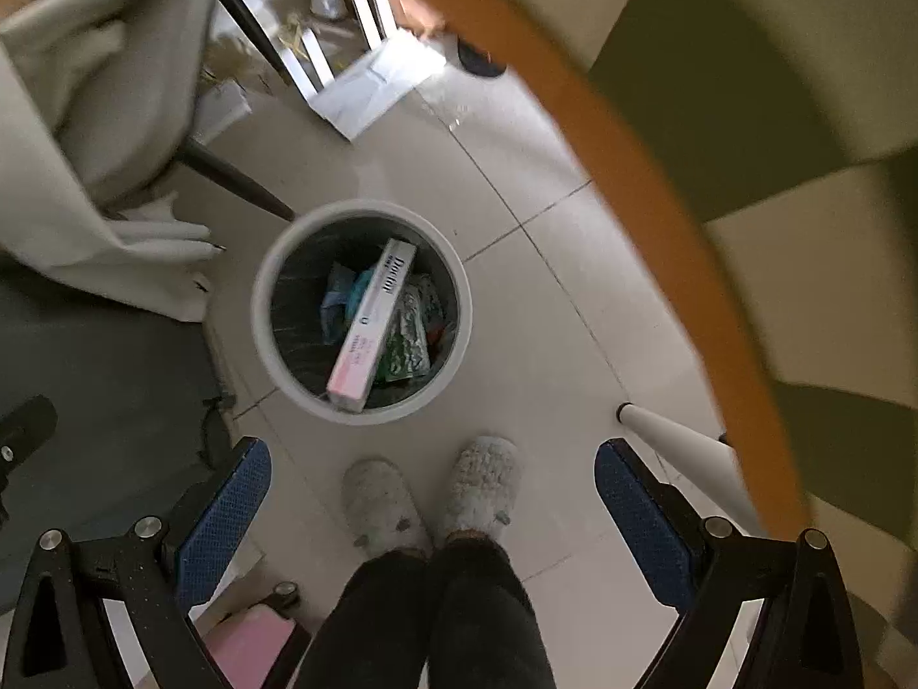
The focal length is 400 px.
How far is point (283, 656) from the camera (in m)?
0.518
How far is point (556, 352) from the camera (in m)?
0.673
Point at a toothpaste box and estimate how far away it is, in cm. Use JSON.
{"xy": [353, 374], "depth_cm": 39.6}
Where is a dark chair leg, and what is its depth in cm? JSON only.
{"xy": [191, 155], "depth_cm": 34.0}
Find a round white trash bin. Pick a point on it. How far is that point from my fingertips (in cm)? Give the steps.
Where the fingertips would meet: pixel (432, 438), depth: about 12.9 cm
Round white trash bin: pixel (349, 233), depth: about 47.3 cm
Forward = object depth - fingertip depth = 47.3 - 12.9 = 34.4 cm
Right of the fingertips: about -9.8 cm
Down from the fingertips: about -15.1 cm
Distance = sqrt(forward^2 + right^2 + down^2) = sqrt(34.4^2 + (-9.8)^2 + (-15.1)^2) = 38.8 cm
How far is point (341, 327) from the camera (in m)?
0.524
